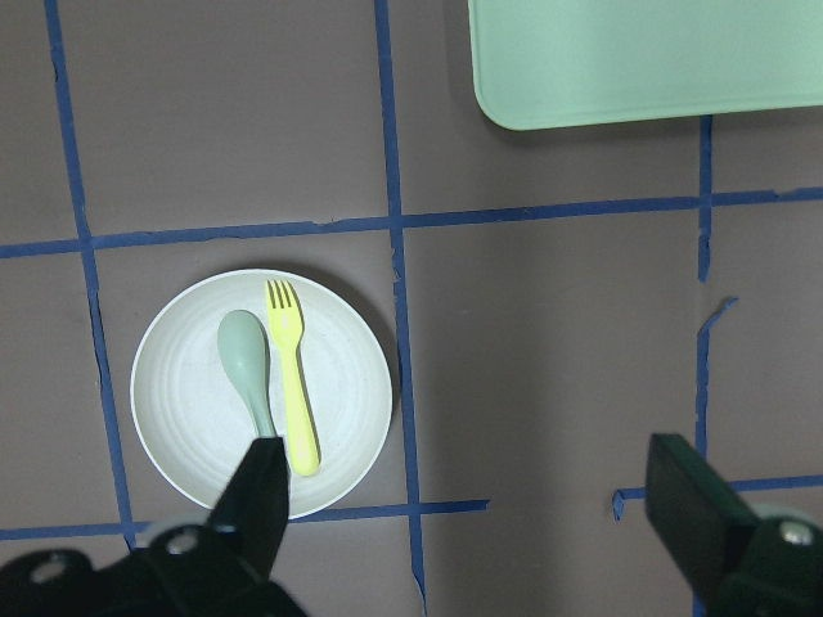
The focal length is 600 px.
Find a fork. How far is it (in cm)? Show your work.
Location: (280, 298)
Edge pixels: (280, 280), (305, 474)
Size in the image = √((305 - 280)² + (474 - 280)²) = 196 px
Physical size ≈ 15.8 cm
Distance = focal length · physical size / size in the image = 600 · 15.8 / 196 = 48.4 cm
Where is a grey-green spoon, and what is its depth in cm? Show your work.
Location: (241, 337)
Edge pixels: (228, 376), (267, 372)
Size in the image = √((267 - 228)² + (376 - 372)²) = 39 px
Physical size ≈ 3.0 cm
Distance = focal length · physical size / size in the image = 600 · 3.0 / 39 = 46.2 cm
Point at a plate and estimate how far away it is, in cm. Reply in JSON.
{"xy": [193, 420], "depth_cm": 49.2}
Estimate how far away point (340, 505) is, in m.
0.508
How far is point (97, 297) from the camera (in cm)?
47.7
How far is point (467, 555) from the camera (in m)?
0.515
